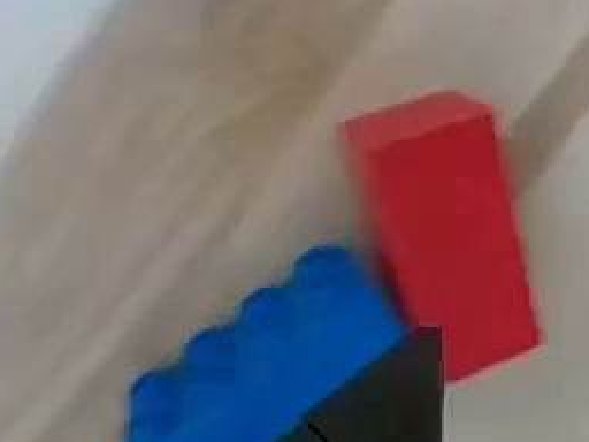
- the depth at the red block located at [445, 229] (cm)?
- 16.0cm, roughly.
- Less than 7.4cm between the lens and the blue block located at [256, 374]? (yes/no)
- No.
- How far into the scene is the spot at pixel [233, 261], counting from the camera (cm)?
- I'd estimate 18.6cm.
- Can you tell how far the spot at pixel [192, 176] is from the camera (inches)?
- Close to 7.0in.
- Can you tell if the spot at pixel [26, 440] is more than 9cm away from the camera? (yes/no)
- Yes.
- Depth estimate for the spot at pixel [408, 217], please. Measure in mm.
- Looks like 158mm.
